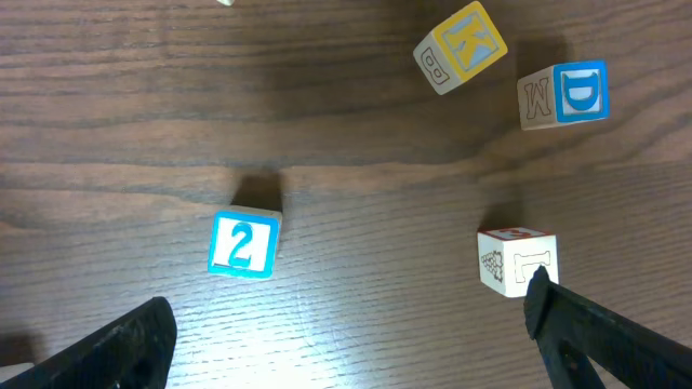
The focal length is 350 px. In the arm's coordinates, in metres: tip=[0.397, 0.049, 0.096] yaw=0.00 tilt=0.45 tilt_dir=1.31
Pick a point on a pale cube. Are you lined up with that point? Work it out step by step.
Pale cube: pixel (508, 259)
Where the gripper would land: (320, 255)
Gap right in the picture: about 0.095 m
Gap up in the picture: about 0.002 m
Picture right, in the arm's axes = (cos(yaw), sin(yaw)) = (cos(0.00), sin(0.00)) = (1.000, 0.000)
Picture up, in the arm's axes = (-sin(yaw), cos(yaw)) = (0.000, 1.000)
Move = gap right * picture right + gap up * picture up = 0.095 * (1.000, 0.000) + 0.002 * (0.000, 1.000) = (0.095, 0.002) m
Goal = tip + move = (0.397, 0.049) + (0.095, 0.002) = (0.492, 0.051) m
Length of the move = sqrt(0.095^2 + 0.002^2) = 0.095 m
Lined up (within 0.02 m)? 0.095 >= 0.02, so no
